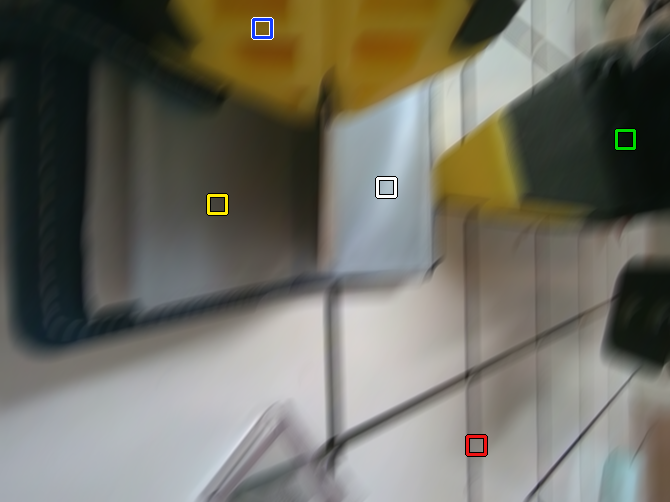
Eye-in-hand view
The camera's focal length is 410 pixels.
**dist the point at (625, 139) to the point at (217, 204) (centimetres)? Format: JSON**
{"answer_cm": 15.0}

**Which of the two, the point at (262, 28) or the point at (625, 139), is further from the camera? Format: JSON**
{"answer": "point at (625, 139)"}

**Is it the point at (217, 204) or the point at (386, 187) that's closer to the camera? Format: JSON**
{"answer": "point at (217, 204)"}

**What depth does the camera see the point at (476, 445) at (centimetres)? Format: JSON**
{"answer_cm": 21.9}

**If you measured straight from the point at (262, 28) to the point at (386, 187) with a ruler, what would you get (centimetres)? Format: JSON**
{"answer_cm": 9.0}

